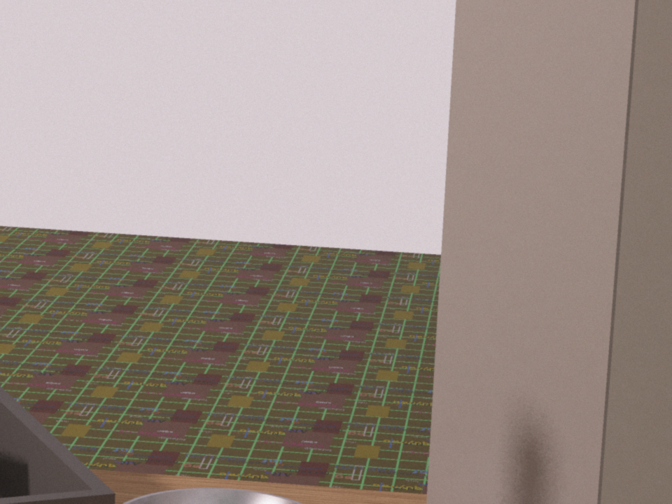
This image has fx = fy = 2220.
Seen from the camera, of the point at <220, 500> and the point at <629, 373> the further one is the point at <220, 500>.
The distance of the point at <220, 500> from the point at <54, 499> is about seventeen centimetres.
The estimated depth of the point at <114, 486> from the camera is one hundred seventy-two centimetres.
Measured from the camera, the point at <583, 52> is one hundred twenty-nine centimetres away.
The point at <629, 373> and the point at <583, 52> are nineteen centimetres apart.
